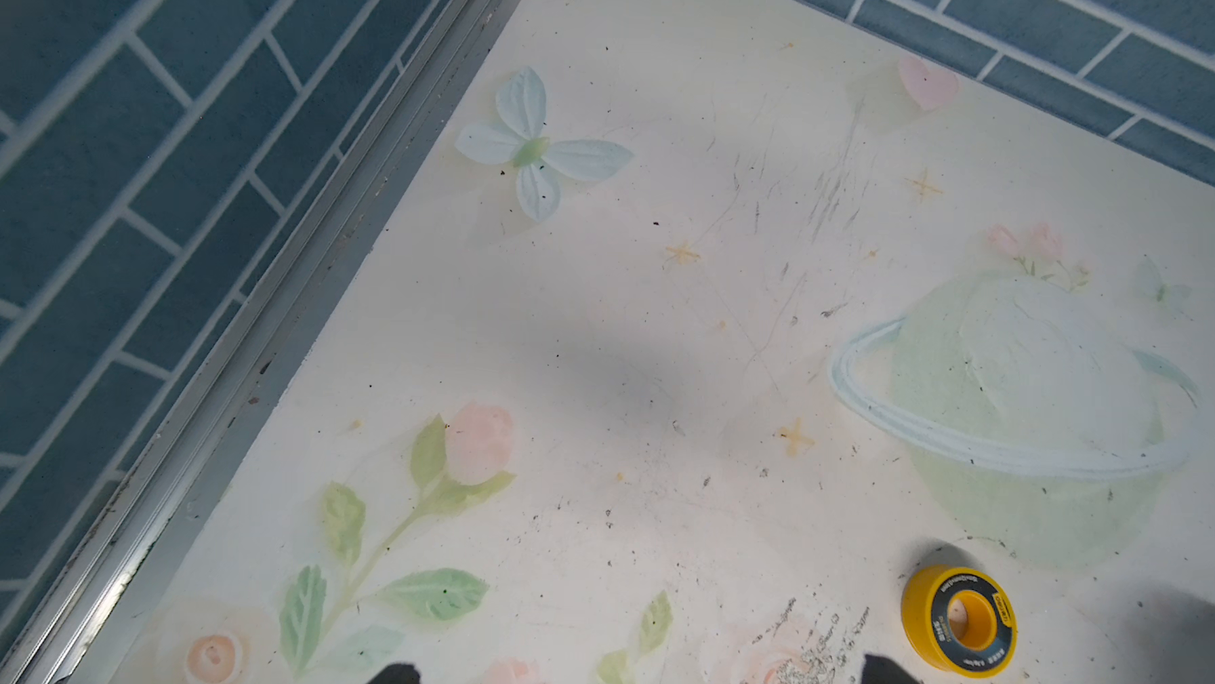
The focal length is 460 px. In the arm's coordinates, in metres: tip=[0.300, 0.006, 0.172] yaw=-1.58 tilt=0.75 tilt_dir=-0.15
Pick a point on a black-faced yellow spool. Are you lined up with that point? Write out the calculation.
Black-faced yellow spool: pixel (959, 621)
Where the gripper would land, going straight down: (596, 589)
Gap right in the picture ≈ 0.208 m
Gap up in the picture ≈ -0.017 m
Picture right, in the arm's axes = (cos(yaw), sin(yaw)) = (cos(-1.58), sin(-1.58)) = (-0.009, -1.000)
Picture up, in the arm's axes = (-sin(yaw), cos(yaw)) = (1.000, -0.009)
Move = gap right × picture right + gap up × picture up = 0.208 × (-0.009, -1.000) + (-0.017) × (1.000, -0.009) = (-0.019, -0.208) m
Goal = tip + move = (0.300, 0.006) + (-0.019, -0.208) = (0.281, -0.202) m
Length of the move = √((-0.019)² + (-0.208)²) = 0.209 m
Lined up (within 0.02 m)? 0.209 ≥ 0.02, so no
